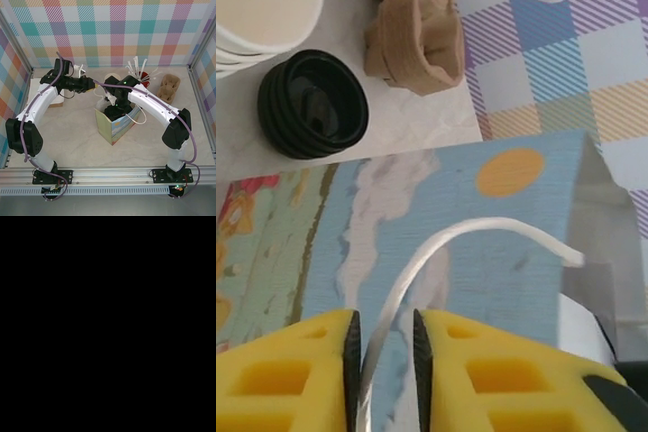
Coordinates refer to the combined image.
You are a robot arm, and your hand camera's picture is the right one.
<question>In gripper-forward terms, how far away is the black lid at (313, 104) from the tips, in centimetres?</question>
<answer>30 centimetres</answer>
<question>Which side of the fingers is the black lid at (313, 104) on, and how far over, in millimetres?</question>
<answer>61 millimetres left</answer>
